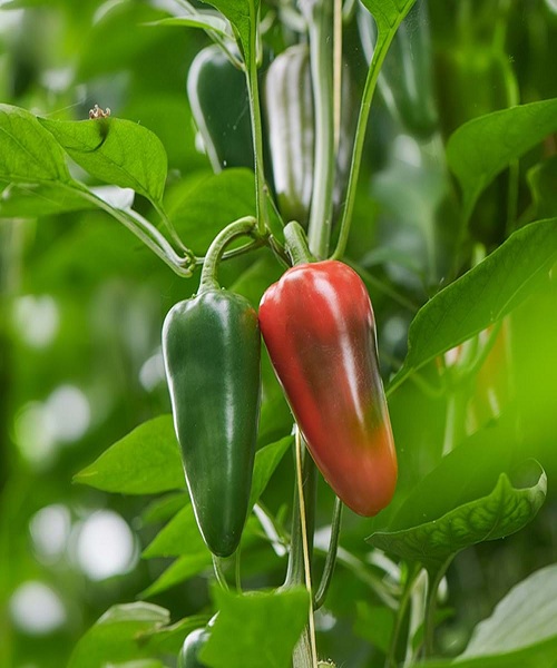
Query: Which is the more faraway one, the green leaf at (465, 501) or the spot at pixel (471, 362)? Reply in plain English.
Result: Of the pair the green leaf at (465, 501) and the spot at pixel (471, 362), the one farther out is the spot at pixel (471, 362).
Query: Length of the straight line joining the unripe pepper at (214, 404) and the pepper stem at (220, 248)? Reply in plain English.
Result: The estimated distance from the pepper stem at (220, 248) to the unripe pepper at (214, 404) is 6.1 cm.
Query: Given the spot at pixel (284, 119) and the pepper stem at (220, 248), return the one farther from the camera. Reply in plain English.
Result: Depth comparison of the spot at pixel (284, 119) and the pepper stem at (220, 248): the farther is the spot at pixel (284, 119).
Query: how far the green leaf at (465, 501) from the red jalapeno pepper at (333, 379)
Reply in plain English.
Result: The green leaf at (465, 501) and the red jalapeno pepper at (333, 379) are 8.9 cm apart.
Query: Please compute the straight-line distance between the spot at pixel (471, 362) and the spot at pixel (284, 119). Reply in plain English.
Result: The real-world distance between the spot at pixel (471, 362) and the spot at pixel (284, 119) is approximately 13.0 cm.
Query: Are the camera and the red jalapeno pepper at (333, 379) separated by more than 100 cm? Yes or no?
Result: No.
